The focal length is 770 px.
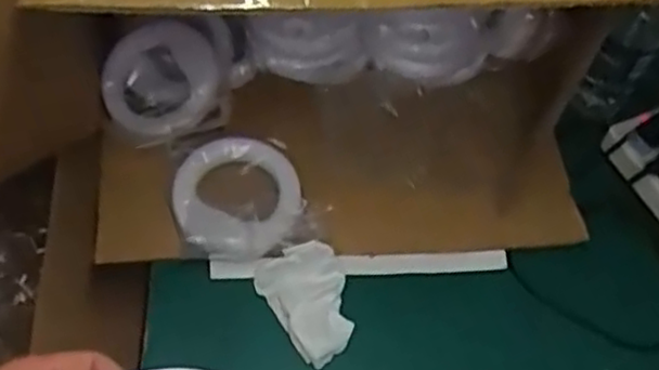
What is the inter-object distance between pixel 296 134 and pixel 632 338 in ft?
1.337

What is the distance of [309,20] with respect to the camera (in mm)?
837

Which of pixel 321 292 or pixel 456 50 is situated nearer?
pixel 321 292

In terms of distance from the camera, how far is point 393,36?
85.2 centimetres

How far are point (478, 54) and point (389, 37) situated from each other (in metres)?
0.119

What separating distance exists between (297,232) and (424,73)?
274 millimetres

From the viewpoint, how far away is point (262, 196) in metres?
0.762

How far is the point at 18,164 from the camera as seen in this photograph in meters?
0.829

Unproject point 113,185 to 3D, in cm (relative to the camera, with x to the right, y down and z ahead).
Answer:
(-22.9, 0.0, 78.8)

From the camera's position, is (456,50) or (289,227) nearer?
(289,227)

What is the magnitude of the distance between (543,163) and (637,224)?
13.7cm

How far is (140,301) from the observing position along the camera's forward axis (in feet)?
2.599

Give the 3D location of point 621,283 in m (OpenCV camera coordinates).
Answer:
(0.296, 0.102, 0.829)

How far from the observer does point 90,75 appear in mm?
811

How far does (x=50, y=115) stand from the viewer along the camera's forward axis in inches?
31.95

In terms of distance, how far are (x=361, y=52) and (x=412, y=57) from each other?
58 mm

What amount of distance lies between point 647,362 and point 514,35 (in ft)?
1.193

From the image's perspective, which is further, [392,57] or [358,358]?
[392,57]

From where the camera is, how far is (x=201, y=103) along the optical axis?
2.641 feet

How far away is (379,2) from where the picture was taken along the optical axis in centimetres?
53.1

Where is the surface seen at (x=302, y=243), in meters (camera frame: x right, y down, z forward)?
(-0.028, 0.059, 0.762)
